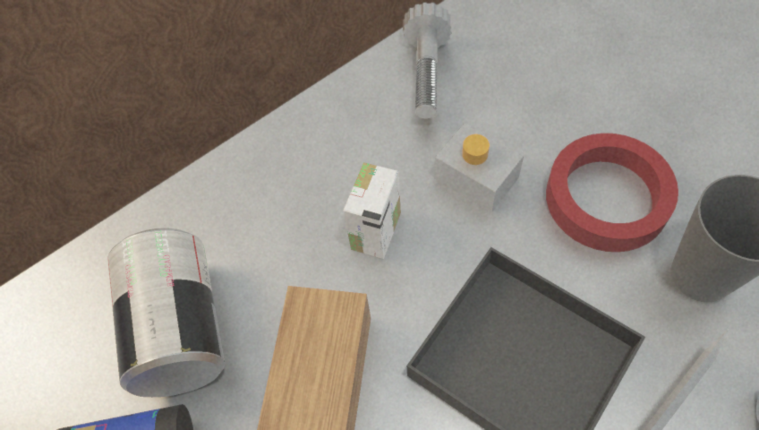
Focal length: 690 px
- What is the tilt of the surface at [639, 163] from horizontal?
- 90°
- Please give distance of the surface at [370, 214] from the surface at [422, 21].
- 23.5 cm
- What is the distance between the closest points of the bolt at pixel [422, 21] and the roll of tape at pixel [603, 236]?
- 11.4 cm
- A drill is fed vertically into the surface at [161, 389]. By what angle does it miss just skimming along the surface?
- 0°
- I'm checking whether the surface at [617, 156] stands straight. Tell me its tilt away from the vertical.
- 0°
